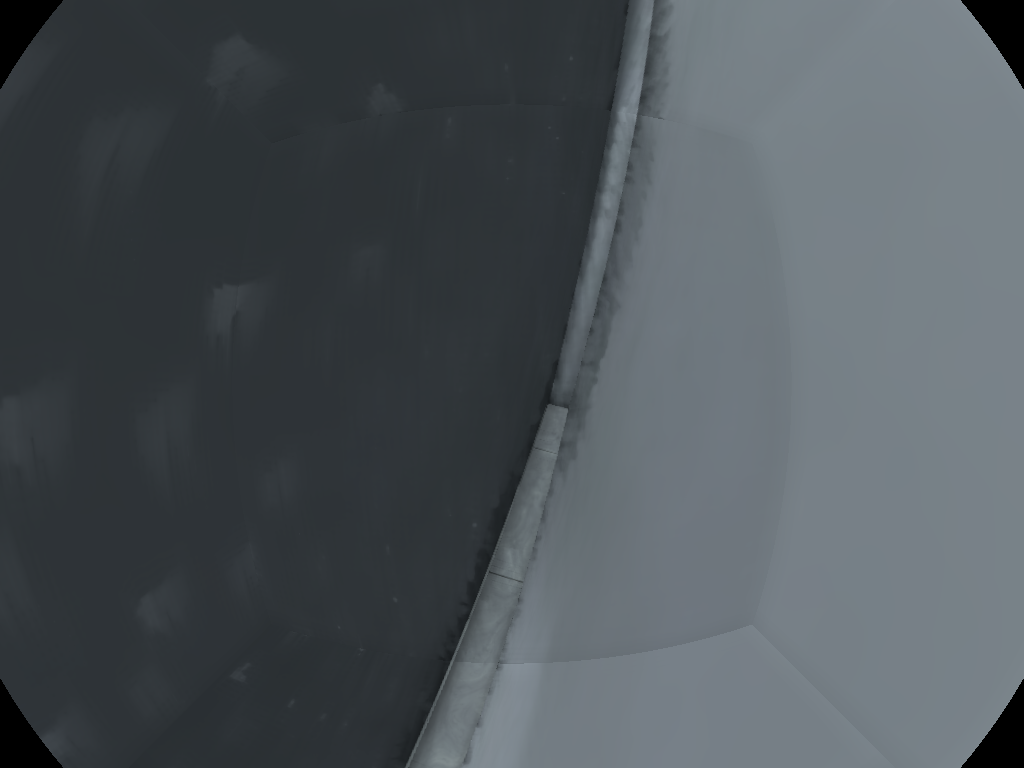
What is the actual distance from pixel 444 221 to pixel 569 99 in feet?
0.933

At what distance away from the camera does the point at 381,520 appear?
0.455 feet

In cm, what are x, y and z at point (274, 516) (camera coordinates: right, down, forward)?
(-6.0, 3.3, 7.1)

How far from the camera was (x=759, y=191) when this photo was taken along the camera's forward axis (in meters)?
0.071

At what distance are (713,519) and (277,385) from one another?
10.1 cm

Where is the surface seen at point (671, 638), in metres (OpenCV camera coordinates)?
(0.037, 0.059, 0.062)

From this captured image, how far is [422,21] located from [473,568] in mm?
608

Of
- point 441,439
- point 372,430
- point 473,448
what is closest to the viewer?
point 372,430

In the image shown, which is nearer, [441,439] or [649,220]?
[441,439]

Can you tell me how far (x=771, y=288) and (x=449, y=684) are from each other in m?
0.900

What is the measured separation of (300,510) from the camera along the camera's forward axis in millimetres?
82

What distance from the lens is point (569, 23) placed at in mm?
186

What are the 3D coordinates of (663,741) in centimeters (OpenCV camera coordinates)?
(3.0, 7.1, 4.0)

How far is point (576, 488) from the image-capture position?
0.366 m

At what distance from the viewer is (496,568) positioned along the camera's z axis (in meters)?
0.906

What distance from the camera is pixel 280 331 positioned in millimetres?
64

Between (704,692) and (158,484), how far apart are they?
0.335ft

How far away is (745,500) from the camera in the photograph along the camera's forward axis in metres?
0.057

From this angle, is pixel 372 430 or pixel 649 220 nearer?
pixel 372 430

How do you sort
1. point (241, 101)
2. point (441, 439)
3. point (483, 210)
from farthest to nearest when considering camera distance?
1. point (441, 439)
2. point (483, 210)
3. point (241, 101)

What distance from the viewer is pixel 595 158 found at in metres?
0.797

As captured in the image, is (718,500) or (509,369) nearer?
(718,500)
